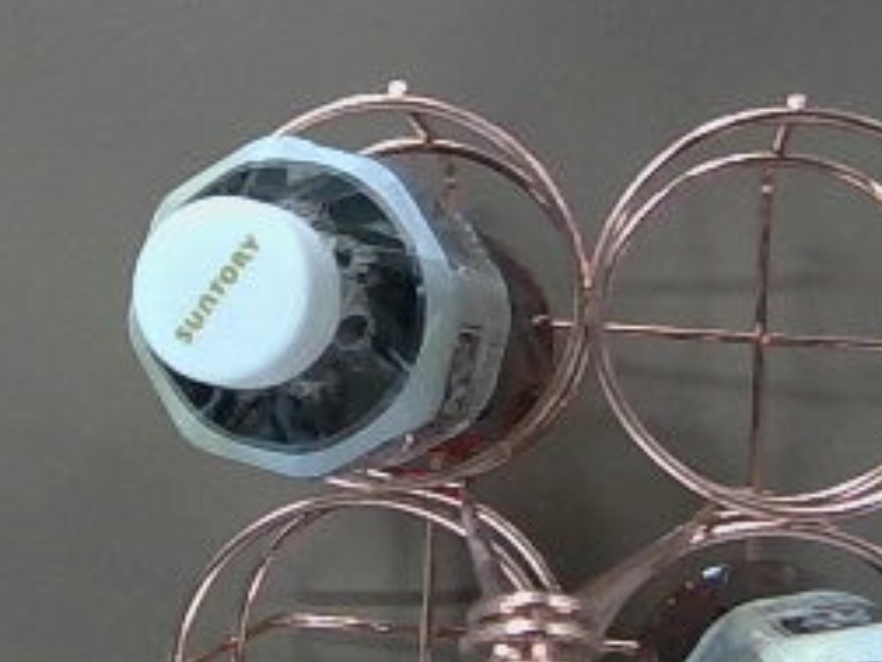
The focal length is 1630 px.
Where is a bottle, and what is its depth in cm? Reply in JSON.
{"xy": [327, 327], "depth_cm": 27.2}
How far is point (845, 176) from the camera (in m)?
0.467
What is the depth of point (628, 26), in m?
0.477
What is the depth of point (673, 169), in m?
0.474
